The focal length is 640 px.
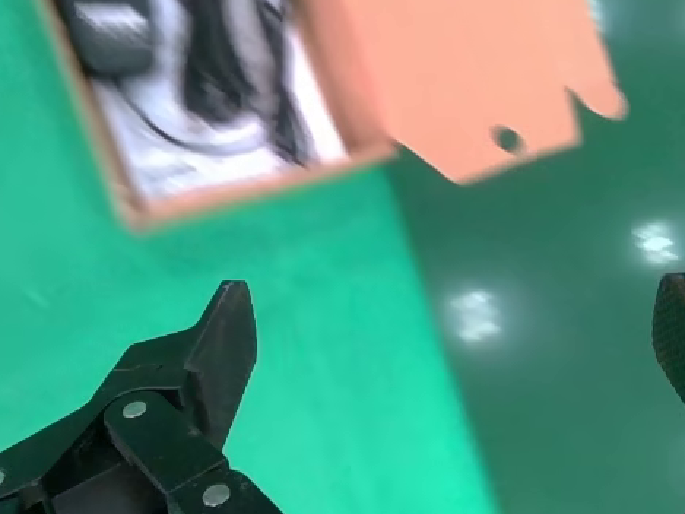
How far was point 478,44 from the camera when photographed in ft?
1.614

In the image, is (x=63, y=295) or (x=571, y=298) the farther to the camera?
(x=571, y=298)

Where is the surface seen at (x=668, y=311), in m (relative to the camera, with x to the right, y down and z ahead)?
(0.074, 0.012, 0.137)

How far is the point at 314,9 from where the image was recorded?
0.470 metres

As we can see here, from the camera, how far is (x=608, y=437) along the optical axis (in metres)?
0.562

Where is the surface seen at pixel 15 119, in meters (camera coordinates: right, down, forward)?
(-0.194, -0.082, 0.402)

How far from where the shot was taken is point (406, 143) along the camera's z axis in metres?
0.452

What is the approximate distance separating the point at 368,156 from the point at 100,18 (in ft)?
0.632

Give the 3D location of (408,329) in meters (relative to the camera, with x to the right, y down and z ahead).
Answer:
(0.052, 0.056, 0.490)

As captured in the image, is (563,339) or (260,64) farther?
(563,339)

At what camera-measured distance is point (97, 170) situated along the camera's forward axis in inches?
16.38

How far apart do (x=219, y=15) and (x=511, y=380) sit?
1.195ft

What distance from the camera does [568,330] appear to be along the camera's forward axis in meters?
0.566

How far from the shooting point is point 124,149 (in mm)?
423

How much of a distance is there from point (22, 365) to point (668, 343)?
351 mm

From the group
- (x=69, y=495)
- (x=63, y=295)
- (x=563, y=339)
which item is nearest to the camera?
(x=69, y=495)

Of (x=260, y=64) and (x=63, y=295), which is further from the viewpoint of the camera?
(x=260, y=64)

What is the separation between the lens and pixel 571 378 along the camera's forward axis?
55.6 cm

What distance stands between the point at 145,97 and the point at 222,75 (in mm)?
56

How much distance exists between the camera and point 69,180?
408 millimetres

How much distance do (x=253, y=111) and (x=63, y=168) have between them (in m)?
0.130

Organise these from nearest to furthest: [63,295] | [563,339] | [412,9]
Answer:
[63,295] → [412,9] → [563,339]

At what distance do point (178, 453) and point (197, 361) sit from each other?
2.8 cm
